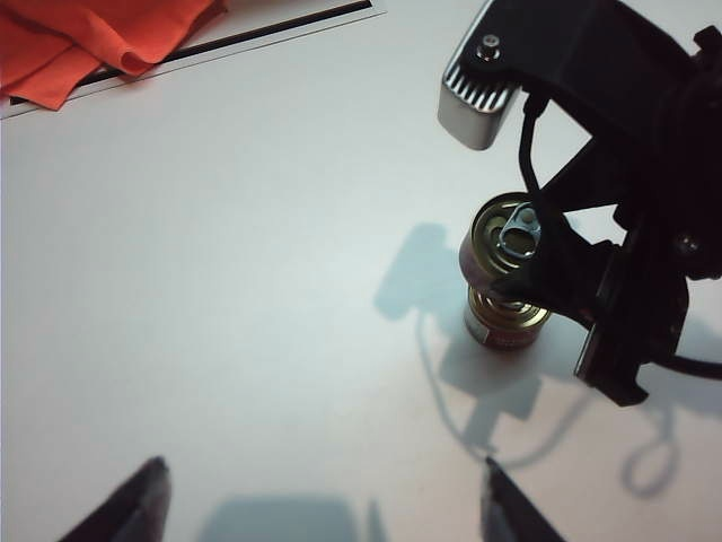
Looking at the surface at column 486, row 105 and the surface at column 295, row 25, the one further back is the surface at column 295, row 25.
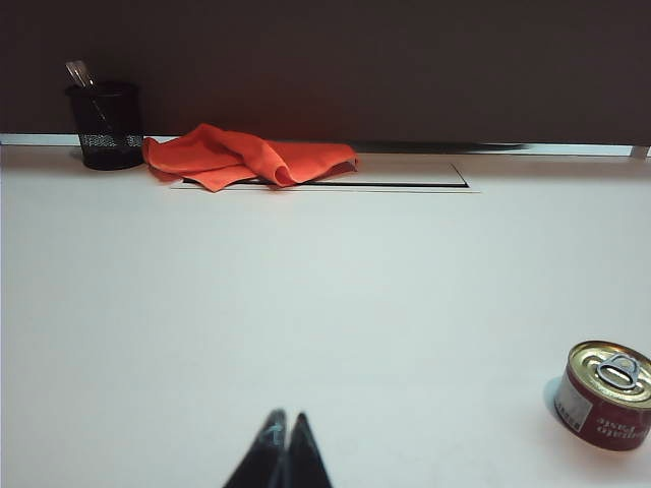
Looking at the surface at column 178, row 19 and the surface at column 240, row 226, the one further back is the surface at column 178, row 19.
